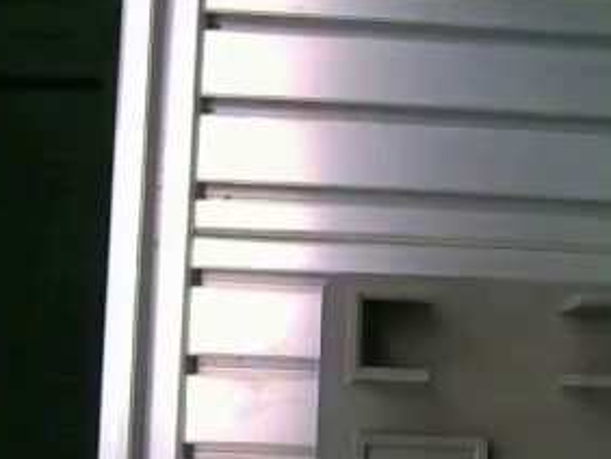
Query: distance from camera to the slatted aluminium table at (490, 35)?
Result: 41.2 centimeters
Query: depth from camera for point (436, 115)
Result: 40.9 centimeters
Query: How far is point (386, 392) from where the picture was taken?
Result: 38.0 centimeters
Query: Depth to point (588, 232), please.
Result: 39.2 centimeters
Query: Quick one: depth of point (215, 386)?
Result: 39.5 centimeters
